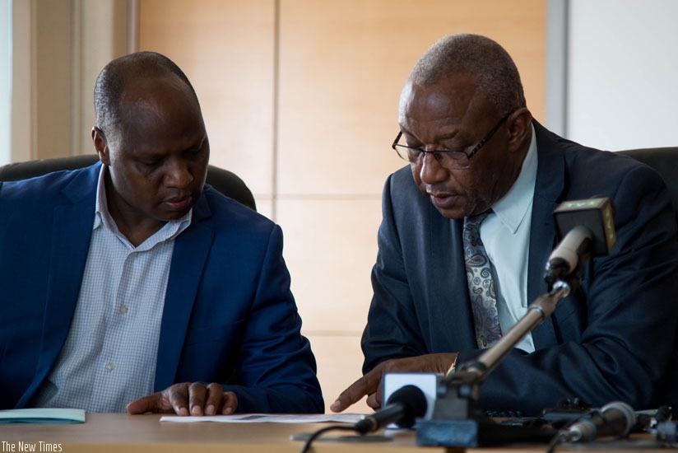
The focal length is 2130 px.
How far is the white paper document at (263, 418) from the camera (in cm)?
272.3
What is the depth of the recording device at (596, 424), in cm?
251.9
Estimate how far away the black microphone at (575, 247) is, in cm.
256.5
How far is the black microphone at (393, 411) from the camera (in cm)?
253.5
